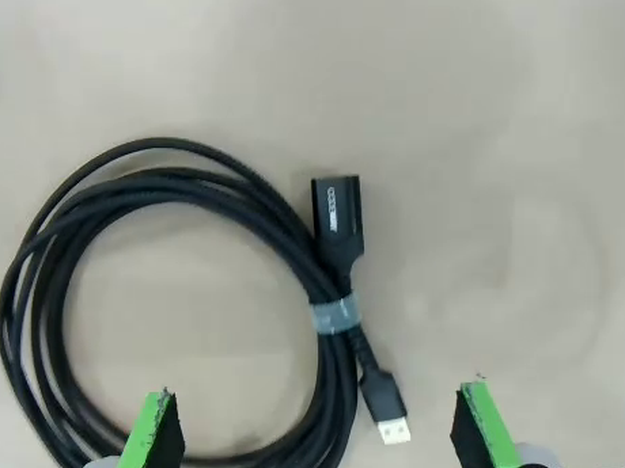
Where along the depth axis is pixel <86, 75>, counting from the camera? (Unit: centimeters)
18.2 cm or so.
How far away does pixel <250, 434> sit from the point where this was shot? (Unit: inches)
About 7.9 in from the camera.
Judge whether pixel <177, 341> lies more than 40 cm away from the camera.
No
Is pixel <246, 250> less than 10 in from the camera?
Yes
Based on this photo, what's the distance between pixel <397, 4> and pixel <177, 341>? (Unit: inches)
About 6.5 in apart.
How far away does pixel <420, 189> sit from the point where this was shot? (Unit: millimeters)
192 mm, roughly.
